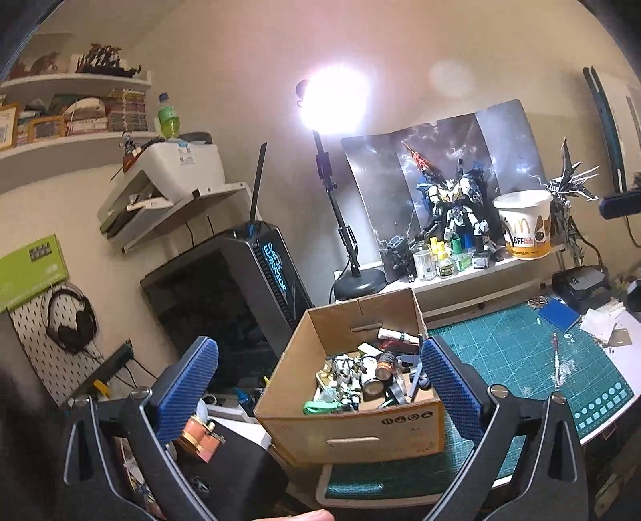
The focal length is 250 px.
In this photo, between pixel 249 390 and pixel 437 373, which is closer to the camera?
pixel 437 373

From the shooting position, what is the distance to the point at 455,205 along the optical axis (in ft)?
1.72

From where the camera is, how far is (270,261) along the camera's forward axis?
1.938 feet

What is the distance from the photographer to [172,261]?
23.52 inches

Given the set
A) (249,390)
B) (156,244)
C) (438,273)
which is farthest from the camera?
(156,244)

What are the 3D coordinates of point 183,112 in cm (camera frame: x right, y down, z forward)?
(-53.3, -60.7, 71.4)

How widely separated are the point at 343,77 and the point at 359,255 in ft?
1.82

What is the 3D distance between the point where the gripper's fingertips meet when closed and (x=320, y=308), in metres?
0.48

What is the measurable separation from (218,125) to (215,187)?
1.122 ft

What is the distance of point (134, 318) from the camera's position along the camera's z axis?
0.71 meters

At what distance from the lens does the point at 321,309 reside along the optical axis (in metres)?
0.61

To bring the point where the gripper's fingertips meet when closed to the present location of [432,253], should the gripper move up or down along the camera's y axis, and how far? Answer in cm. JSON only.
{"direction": "up", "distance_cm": 7.2}

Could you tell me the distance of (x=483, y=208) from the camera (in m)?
0.51

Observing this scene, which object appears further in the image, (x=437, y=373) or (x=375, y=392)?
(x=375, y=392)

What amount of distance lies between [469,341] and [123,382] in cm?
102.8

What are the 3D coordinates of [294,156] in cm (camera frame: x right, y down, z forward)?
(-7.9, -33.9, 69.5)

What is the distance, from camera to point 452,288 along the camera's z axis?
0.65 m

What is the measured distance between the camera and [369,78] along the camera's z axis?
0.55 metres

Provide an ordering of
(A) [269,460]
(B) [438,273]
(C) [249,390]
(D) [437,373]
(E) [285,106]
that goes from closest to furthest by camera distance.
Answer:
(D) [437,373]
(A) [269,460]
(B) [438,273]
(E) [285,106]
(C) [249,390]

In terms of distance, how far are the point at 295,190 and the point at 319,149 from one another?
7.29 inches

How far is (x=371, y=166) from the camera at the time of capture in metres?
0.59

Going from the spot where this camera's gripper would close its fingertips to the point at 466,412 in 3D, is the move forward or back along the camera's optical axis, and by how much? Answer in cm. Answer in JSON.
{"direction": "back", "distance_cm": 6.7}

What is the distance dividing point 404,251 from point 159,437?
0.59 metres

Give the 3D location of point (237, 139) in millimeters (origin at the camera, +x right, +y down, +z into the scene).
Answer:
(-273, -428, 710)

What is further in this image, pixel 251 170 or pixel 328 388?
pixel 251 170

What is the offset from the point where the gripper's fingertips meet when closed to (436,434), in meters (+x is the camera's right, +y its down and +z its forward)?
(0.161, 0.196, 0.129)

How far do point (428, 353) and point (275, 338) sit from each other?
0.55m
